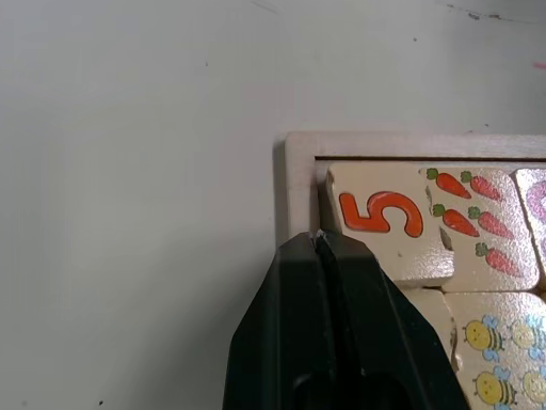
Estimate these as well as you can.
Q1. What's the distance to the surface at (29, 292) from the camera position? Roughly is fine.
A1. The surface at (29, 292) is at a depth of 10 centimeters.

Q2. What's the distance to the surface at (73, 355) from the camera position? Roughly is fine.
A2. The surface at (73, 355) is at a depth of 10 centimeters.

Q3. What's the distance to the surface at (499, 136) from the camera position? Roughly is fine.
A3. The surface at (499, 136) is at a depth of 13 centimeters.

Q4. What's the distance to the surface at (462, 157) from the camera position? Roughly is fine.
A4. The surface at (462, 157) is at a depth of 12 centimeters.

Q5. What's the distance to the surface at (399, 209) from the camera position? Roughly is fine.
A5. The surface at (399, 209) is at a depth of 11 centimeters.

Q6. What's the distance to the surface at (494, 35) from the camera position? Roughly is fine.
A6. The surface at (494, 35) is at a depth of 15 centimeters.

